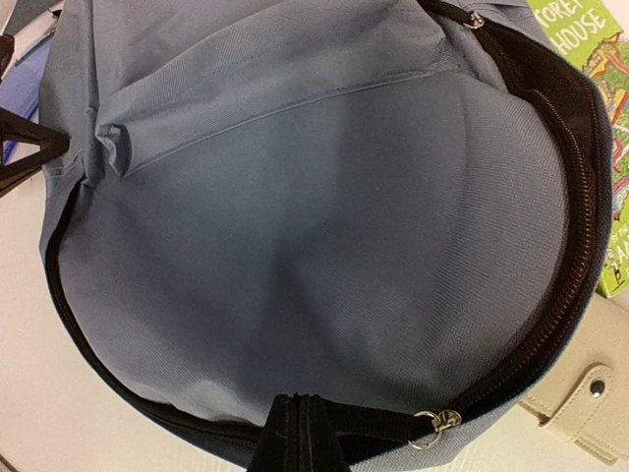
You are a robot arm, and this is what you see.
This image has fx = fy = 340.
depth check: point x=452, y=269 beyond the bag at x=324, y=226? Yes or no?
No.
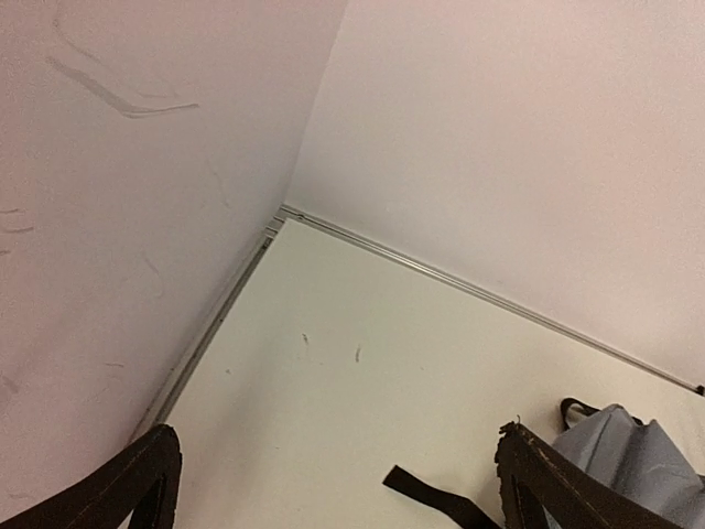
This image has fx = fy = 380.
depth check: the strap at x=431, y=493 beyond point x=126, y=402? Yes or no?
Yes.
